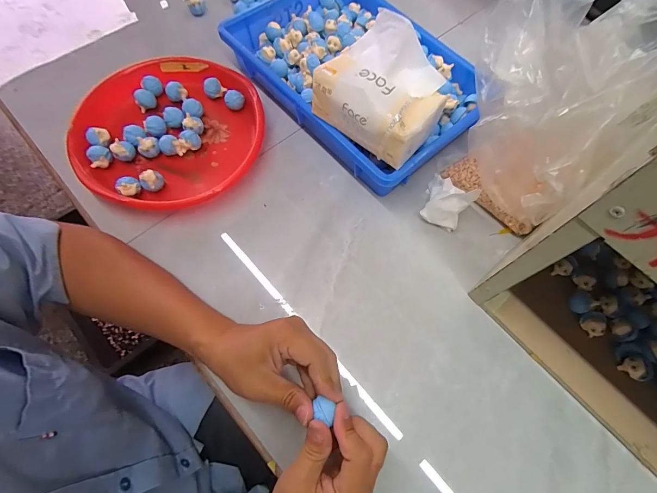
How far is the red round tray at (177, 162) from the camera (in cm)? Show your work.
Edge pixels: (65, 135), (264, 135)
True size ≈ 28.3 cm
Size in pixels = 264 − 65 = 199 px
Focal length ≈ 330 px
Depth = focal length × true size / size in pixels = 330 × 28.3 / 199 = 46.9 cm
